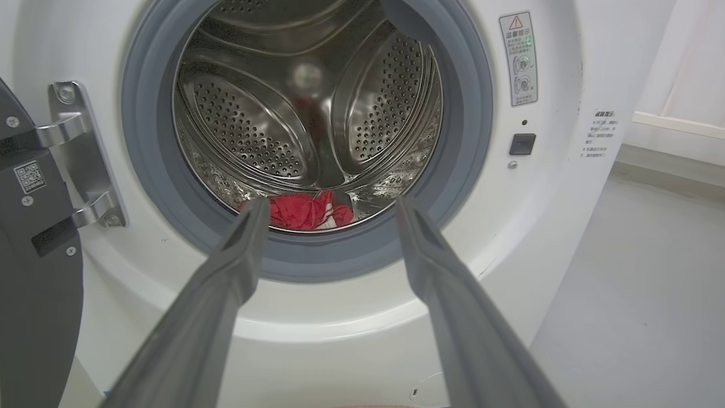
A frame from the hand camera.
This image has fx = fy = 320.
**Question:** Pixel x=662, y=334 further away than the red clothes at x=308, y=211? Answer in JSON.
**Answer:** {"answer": true}

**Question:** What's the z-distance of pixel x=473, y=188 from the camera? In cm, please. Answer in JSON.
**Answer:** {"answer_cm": 35.3}

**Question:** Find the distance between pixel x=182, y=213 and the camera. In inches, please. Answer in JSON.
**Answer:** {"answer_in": 12.4}

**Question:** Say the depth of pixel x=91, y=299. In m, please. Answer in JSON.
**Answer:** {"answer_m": 0.328}

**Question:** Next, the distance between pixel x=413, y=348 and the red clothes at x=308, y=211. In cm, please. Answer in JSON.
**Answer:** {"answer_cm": 24.1}

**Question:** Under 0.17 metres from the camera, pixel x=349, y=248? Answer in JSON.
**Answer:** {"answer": false}

